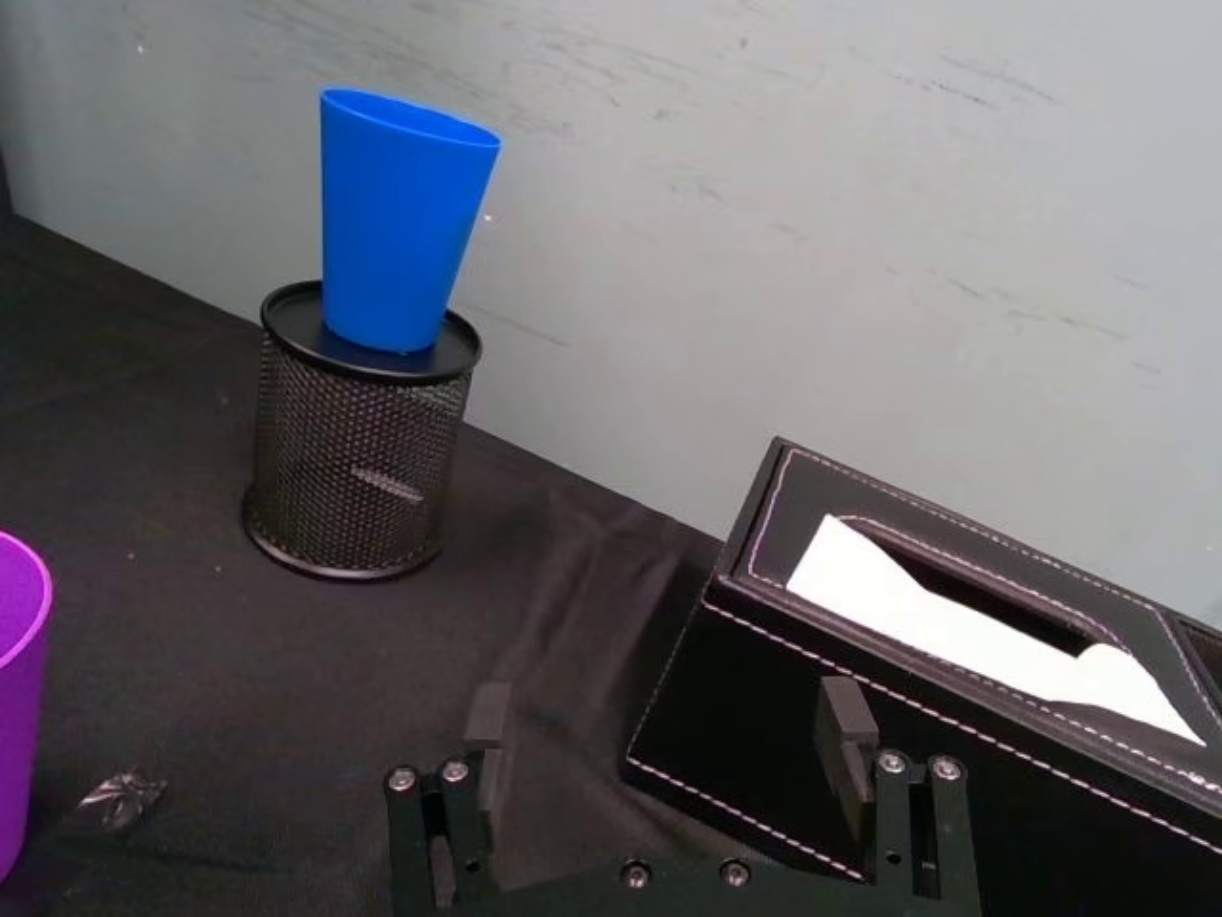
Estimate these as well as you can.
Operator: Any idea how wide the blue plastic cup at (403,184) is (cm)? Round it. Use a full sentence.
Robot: From the image, the width of the blue plastic cup at (403,184) is estimated at 5 centimetres.
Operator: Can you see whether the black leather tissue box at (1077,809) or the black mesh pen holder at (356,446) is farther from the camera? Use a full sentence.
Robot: In this photo, of the black leather tissue box at (1077,809) and the black mesh pen holder at (356,446), the more distant one is the black mesh pen holder.
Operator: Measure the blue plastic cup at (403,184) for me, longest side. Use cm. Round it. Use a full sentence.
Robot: End to end, the blue plastic cup at (403,184) spans about 9 centimetres.
